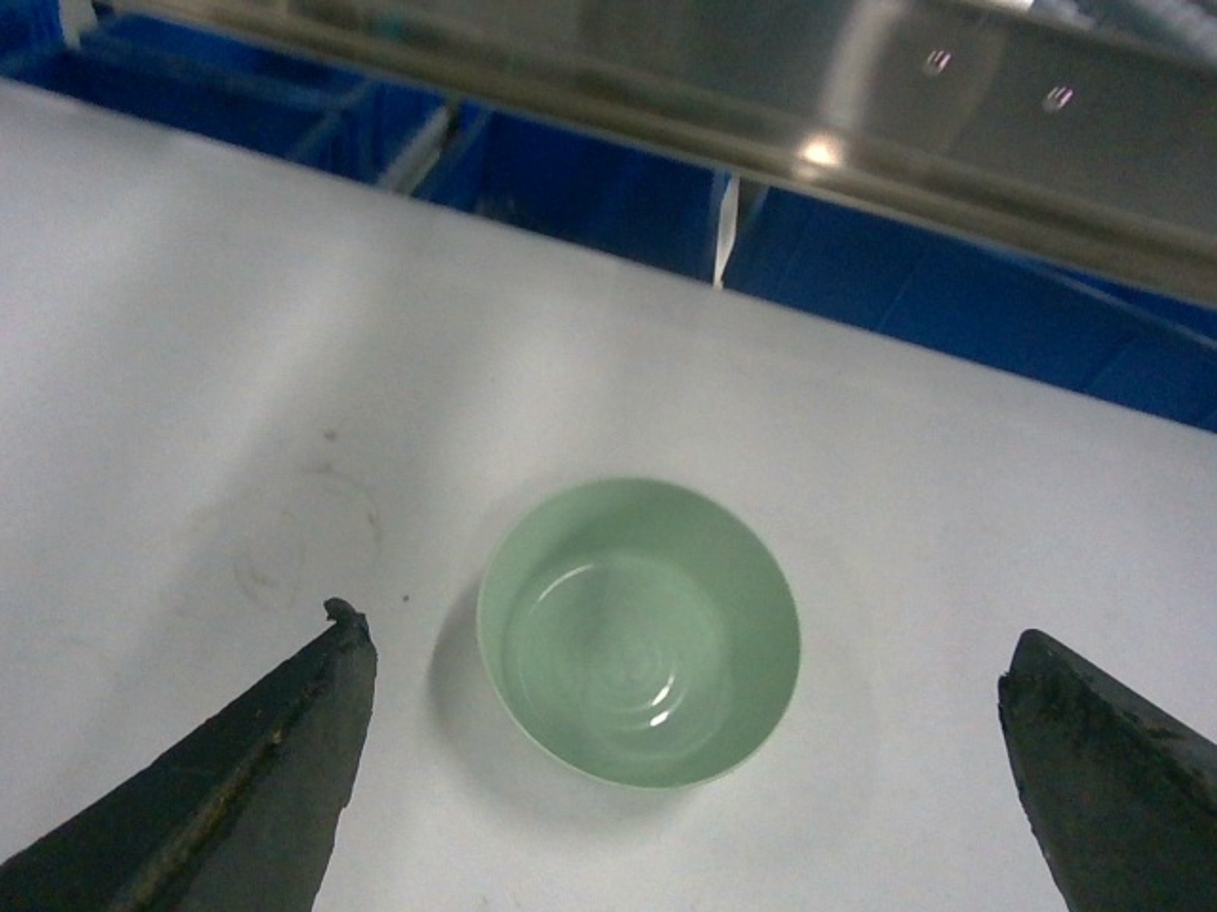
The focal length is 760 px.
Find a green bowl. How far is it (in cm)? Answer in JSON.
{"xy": [637, 629], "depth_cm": 31.8}
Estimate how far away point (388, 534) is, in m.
0.320
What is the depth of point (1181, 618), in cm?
38.5
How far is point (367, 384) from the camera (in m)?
0.361
